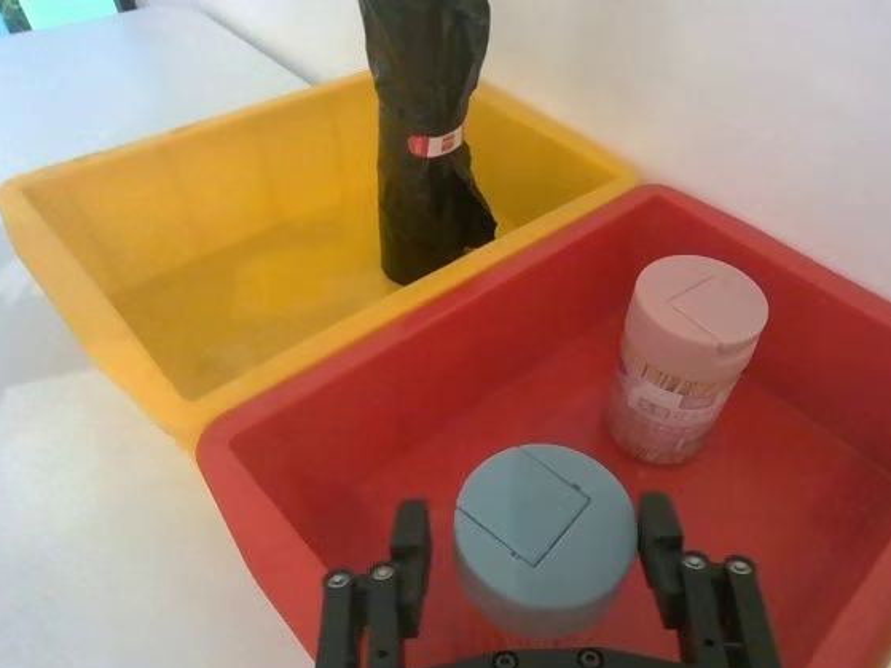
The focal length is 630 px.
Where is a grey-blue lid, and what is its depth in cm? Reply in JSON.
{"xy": [544, 518], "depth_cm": 17.1}
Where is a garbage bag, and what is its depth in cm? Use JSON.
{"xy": [427, 47], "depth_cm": 23.7}
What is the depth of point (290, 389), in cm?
20.5
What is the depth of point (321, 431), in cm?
22.1
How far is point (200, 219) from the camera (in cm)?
33.3
